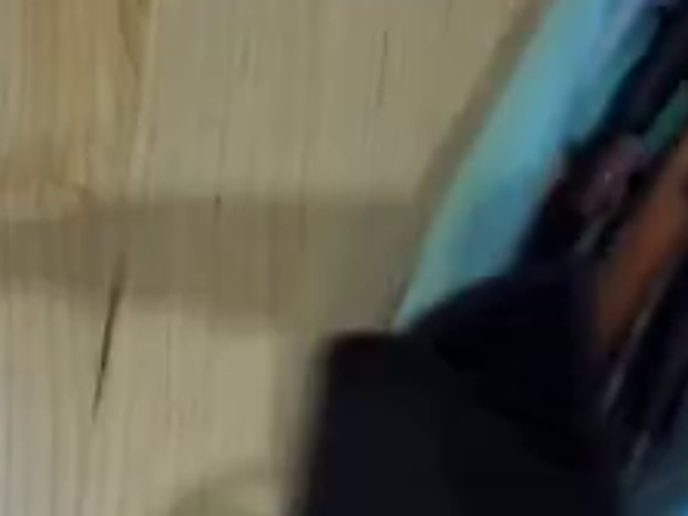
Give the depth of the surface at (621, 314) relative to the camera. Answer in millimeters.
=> 237
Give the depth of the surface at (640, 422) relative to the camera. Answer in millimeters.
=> 231
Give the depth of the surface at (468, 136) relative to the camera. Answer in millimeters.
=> 296
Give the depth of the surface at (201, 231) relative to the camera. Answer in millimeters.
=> 292
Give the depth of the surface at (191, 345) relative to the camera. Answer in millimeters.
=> 288
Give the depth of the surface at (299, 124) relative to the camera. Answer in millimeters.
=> 296
